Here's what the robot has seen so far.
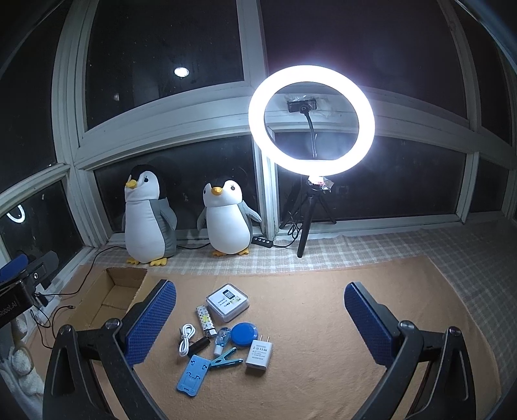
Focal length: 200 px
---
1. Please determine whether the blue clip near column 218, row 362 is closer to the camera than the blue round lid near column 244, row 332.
yes
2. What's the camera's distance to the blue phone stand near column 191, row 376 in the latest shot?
251 mm
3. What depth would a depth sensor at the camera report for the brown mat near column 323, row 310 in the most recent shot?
367 mm
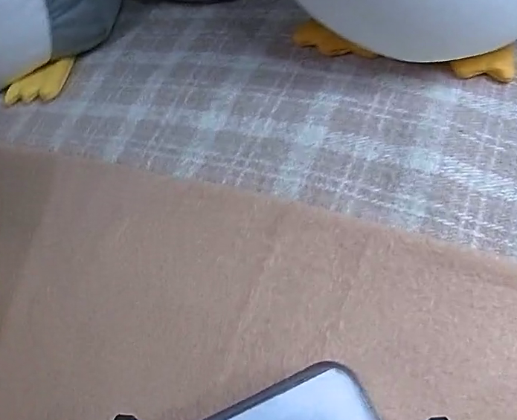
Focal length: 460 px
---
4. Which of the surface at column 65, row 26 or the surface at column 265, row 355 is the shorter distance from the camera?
the surface at column 265, row 355
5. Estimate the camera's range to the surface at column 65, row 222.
211 mm
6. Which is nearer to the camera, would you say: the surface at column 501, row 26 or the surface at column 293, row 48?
the surface at column 501, row 26
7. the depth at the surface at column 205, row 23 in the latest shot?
261 mm
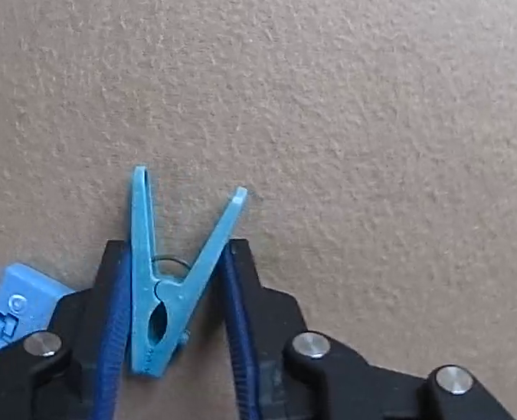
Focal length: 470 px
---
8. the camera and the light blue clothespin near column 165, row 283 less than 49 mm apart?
no
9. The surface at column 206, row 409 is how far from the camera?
131 mm
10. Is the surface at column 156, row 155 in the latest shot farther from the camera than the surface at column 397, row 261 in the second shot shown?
no
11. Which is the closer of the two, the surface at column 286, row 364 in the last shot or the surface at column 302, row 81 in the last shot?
the surface at column 286, row 364 in the last shot
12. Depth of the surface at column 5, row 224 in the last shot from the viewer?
127 mm
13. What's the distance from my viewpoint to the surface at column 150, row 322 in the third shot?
123 mm
